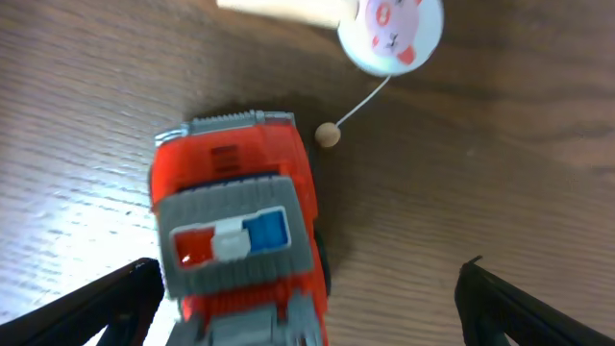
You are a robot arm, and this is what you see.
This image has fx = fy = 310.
how far away is point (x=275, y=207) from the camera in this shot
=> I'd estimate 0.086 m.
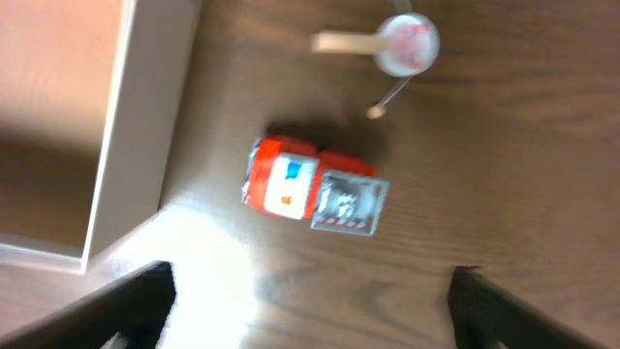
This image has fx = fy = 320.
how far away is point (x=542, y=72) from the camera in this shot
=> I'd estimate 0.286 m.
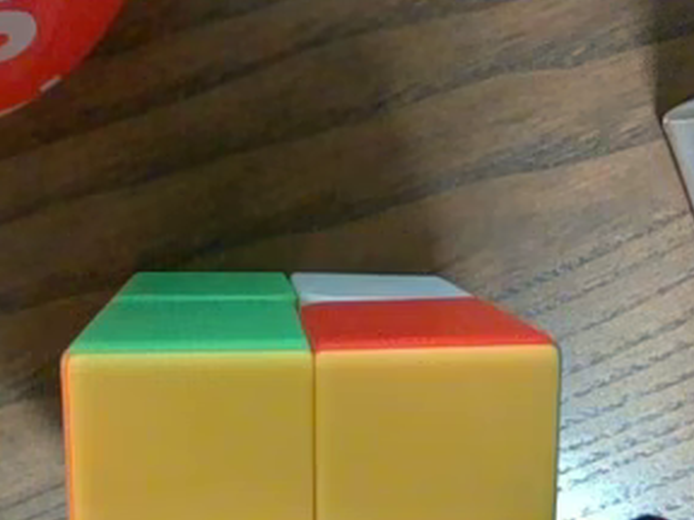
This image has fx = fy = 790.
how far away is point (x=548, y=258) from the camera in this shot
=> I'd estimate 0.131 m.
